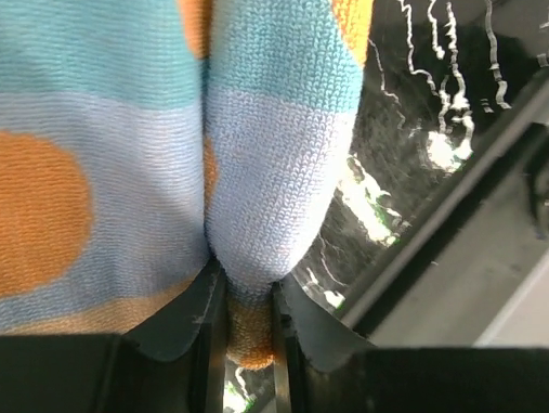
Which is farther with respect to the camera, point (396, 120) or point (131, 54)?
point (396, 120)

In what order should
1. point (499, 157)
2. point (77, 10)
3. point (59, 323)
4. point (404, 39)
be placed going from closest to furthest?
1. point (77, 10)
2. point (59, 323)
3. point (404, 39)
4. point (499, 157)

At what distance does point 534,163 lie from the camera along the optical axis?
10.72 inches

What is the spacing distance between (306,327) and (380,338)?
17.6 cm

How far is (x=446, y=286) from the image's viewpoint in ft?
0.87

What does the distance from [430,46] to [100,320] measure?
0.17 metres

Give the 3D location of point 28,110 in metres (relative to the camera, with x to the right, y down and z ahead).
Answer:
(-0.055, -0.021, 0.091)

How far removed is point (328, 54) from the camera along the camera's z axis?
97mm

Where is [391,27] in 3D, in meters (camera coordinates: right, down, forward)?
(0.046, -0.070, 0.169)

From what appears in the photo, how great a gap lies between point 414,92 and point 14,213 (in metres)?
0.16

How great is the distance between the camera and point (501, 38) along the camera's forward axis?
0.21m

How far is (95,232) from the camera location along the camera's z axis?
0.11 metres

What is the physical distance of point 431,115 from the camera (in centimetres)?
20.3

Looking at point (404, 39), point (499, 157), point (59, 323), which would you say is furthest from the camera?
point (499, 157)

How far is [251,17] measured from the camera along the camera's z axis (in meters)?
0.10

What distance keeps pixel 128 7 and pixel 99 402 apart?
88 millimetres

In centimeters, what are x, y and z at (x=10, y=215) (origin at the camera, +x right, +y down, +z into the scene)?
(-6.2, 0.2, 9.6)

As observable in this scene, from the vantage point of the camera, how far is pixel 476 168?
9.60 inches

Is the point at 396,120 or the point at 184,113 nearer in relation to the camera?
the point at 184,113

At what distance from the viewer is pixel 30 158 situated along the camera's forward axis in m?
0.10

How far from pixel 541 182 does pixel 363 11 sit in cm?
23.3

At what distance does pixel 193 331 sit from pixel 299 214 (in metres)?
0.04

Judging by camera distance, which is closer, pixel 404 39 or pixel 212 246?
pixel 212 246
